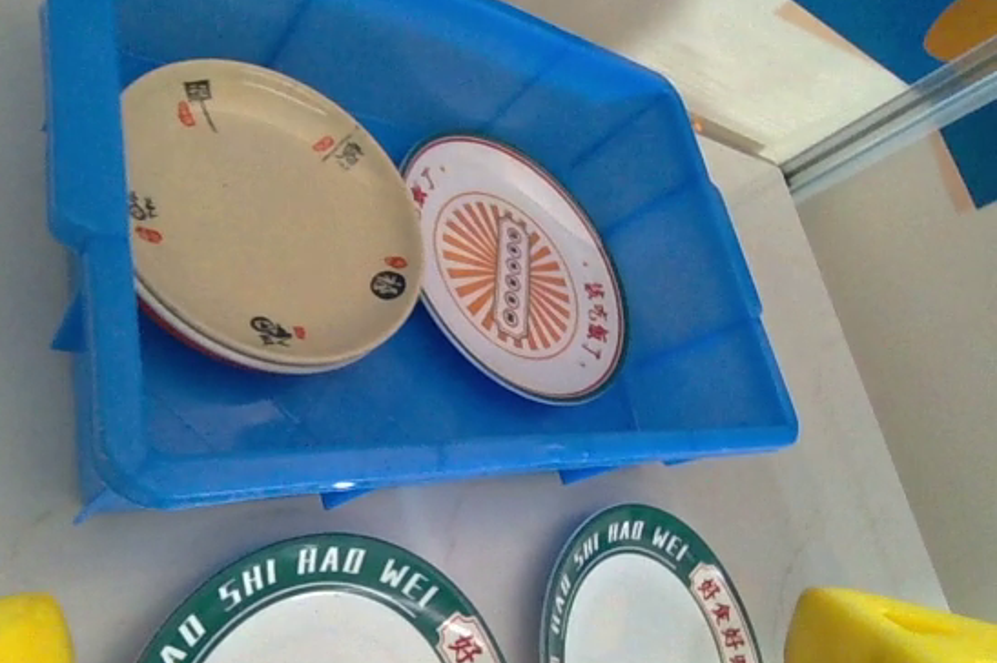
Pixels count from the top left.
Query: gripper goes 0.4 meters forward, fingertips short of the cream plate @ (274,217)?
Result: no
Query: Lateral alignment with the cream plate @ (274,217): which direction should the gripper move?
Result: left
